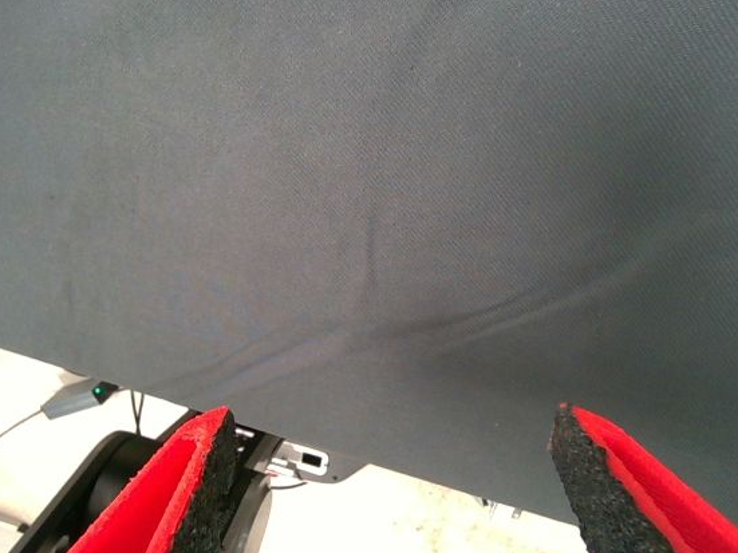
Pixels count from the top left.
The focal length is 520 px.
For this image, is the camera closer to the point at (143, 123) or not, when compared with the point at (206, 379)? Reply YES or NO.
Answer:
YES.
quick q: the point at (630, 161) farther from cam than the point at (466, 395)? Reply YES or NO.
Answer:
NO.
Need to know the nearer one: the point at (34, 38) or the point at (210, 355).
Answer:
The point at (34, 38) is nearer the lens.
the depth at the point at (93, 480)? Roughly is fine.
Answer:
Somewhere near 46 centimetres.
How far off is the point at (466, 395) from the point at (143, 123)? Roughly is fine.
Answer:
They're about 14 centimetres apart.
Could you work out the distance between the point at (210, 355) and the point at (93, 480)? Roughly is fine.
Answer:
Roughly 36 centimetres.
